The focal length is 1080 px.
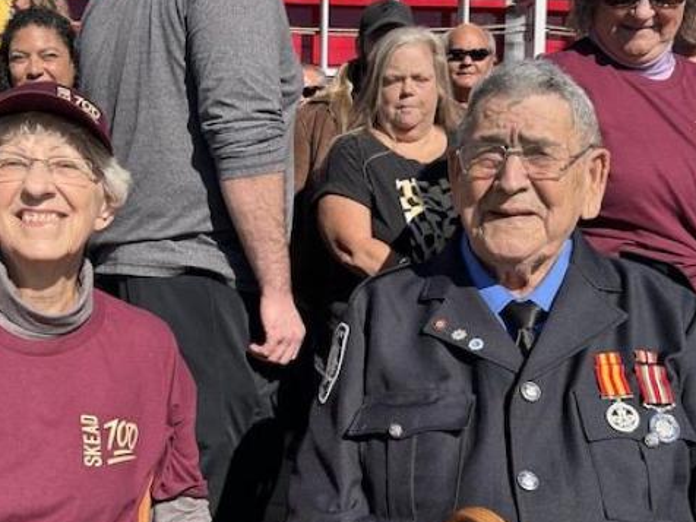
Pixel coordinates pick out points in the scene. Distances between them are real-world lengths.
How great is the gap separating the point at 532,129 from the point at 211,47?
829 mm

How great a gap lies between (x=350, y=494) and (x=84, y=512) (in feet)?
1.75

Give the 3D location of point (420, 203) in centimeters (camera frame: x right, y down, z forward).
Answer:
(22, -17, 332)

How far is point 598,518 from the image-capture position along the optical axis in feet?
6.81

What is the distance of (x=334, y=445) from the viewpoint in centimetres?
221

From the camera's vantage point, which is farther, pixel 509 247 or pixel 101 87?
pixel 101 87

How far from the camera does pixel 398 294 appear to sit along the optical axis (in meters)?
2.35

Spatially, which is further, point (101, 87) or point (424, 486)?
point (101, 87)

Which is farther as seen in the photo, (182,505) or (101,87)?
(101,87)

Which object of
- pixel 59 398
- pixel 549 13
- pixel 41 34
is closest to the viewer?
pixel 59 398

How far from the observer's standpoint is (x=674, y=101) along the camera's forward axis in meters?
2.94

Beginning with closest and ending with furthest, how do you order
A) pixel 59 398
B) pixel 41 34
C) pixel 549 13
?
pixel 59 398, pixel 41 34, pixel 549 13

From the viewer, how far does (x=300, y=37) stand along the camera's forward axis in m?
9.21

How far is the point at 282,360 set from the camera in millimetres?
2796

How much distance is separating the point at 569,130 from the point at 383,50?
1.53 m

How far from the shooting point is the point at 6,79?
12.6ft

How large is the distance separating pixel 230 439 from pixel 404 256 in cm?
86

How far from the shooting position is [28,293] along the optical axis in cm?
221

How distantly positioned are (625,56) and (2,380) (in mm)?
1863

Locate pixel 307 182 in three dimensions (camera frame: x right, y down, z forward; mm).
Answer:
(-146, -286, 3914)

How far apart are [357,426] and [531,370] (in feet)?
1.21

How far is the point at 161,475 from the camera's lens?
7.58 ft

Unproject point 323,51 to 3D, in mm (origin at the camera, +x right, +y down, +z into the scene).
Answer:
(-169, -1452, 7520)
